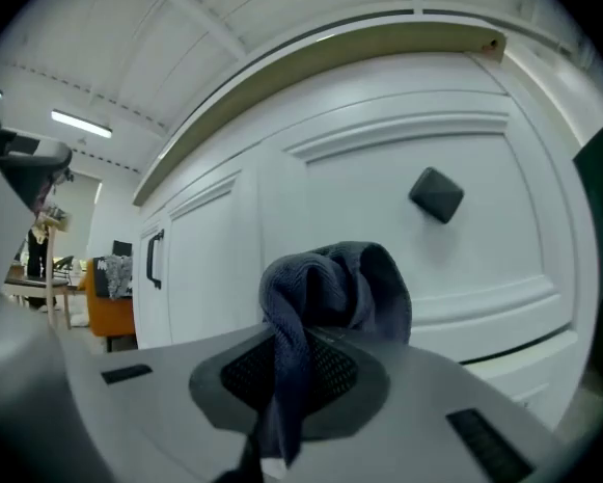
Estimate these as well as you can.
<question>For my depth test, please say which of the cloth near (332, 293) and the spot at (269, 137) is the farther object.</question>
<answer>spot at (269, 137)</answer>
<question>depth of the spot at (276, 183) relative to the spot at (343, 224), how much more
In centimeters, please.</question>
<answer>2.9</answer>
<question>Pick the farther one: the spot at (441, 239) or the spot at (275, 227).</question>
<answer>spot at (275, 227)</answer>
